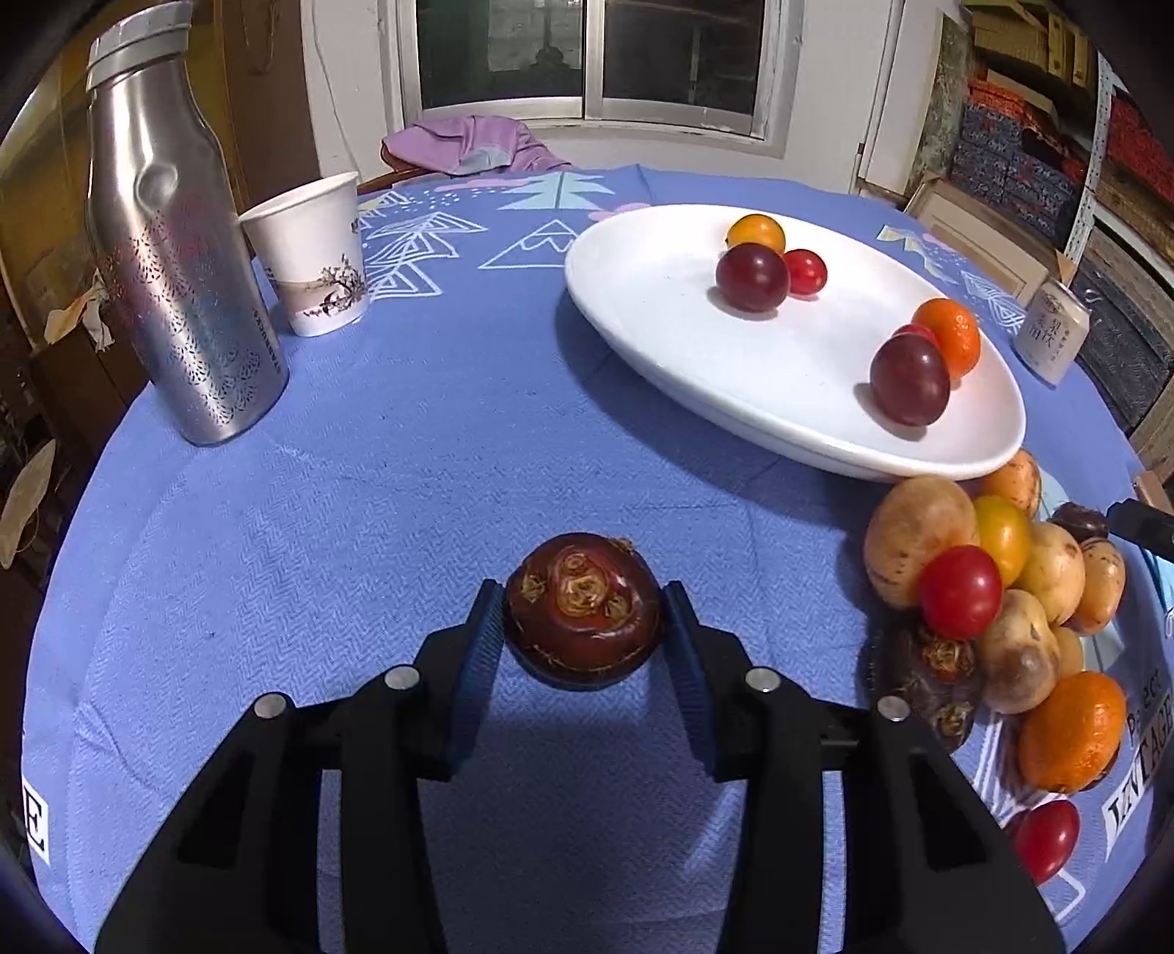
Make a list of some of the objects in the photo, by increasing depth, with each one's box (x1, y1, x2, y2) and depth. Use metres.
1. small tan potato: [864, 476, 978, 608]; 0.103 m
2. dark red grape: [869, 334, 950, 426]; 0.145 m
3. white paper cup: [239, 172, 370, 337]; 0.175 m
4. white oval plate: [565, 205, 1026, 481]; 0.183 m
5. dark red grape: [715, 242, 790, 313]; 0.198 m
6. red cherry tomato: [784, 249, 828, 296]; 0.224 m
7. yellow cherry tomato: [726, 214, 786, 255]; 0.235 m
8. purple cloth: [384, 115, 570, 176]; 0.773 m

